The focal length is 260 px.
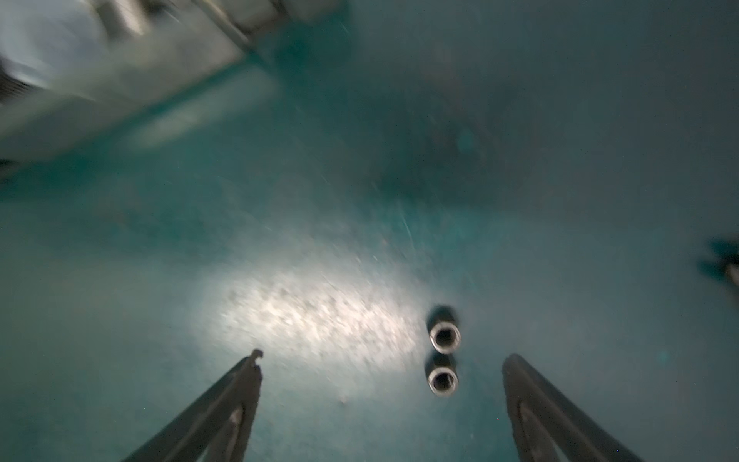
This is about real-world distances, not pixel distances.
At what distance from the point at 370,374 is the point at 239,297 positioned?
11.1 cm

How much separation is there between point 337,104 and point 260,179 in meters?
0.071

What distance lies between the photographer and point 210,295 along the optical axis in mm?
189

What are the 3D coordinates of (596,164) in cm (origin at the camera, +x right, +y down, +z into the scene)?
(14.4, -3.7, 17.5)

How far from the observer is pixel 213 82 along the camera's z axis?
170mm

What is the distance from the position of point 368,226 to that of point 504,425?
0.591 ft

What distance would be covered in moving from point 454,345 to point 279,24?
9.04 inches

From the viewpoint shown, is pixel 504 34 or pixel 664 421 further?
pixel 664 421

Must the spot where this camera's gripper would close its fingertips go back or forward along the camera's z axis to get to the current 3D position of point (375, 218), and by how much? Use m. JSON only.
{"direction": "forward", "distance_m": 0.086}

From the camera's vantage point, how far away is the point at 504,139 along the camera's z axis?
17.3cm

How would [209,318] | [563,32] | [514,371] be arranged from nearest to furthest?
[514,371], [563,32], [209,318]

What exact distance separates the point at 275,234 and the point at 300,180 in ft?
0.132

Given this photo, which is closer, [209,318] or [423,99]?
[423,99]

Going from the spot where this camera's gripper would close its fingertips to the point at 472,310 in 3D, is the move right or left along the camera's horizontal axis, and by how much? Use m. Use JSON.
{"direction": "right", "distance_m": 0.067}

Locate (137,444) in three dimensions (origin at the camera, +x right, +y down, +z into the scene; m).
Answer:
(-0.192, 0.163, 0.205)

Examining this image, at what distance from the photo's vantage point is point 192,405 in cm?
6.7

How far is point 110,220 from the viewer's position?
0.183 m

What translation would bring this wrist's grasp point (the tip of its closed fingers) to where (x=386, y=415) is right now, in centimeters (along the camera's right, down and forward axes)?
(0.5, 8.9, 10.7)

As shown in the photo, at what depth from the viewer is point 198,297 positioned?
190 mm

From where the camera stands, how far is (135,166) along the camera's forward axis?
0.582 ft

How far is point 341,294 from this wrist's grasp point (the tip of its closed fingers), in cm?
9.8

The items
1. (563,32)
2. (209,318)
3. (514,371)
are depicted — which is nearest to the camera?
(514,371)

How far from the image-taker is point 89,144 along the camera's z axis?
17.6 centimetres

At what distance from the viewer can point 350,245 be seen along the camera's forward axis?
18.3 cm

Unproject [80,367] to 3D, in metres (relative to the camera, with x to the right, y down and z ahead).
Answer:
(-0.230, 0.103, 0.198)

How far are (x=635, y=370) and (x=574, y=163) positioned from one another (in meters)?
0.156

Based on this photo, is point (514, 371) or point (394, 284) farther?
point (394, 284)
